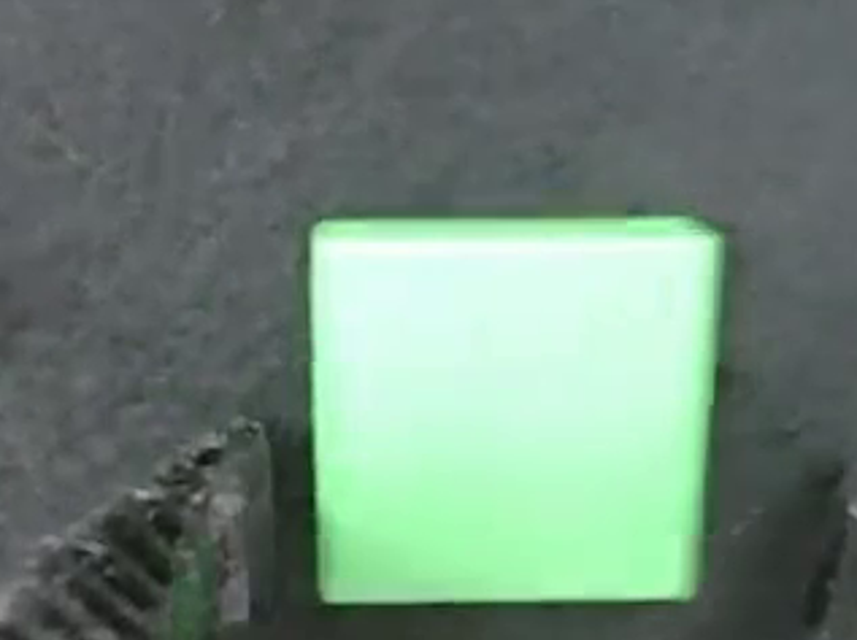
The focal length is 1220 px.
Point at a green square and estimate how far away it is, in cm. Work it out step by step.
Position in the image: (515, 371)
Edges: (314, 410), (709, 410)
Size in pixels = 709 - 314 = 395 px
True size ≈ 3.6 cm
Distance = focal length · true size / size in pixels = 1220 · 3.6 / 395 = 11.1 cm
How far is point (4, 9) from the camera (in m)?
0.11
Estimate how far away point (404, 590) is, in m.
0.12
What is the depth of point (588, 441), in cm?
11.3
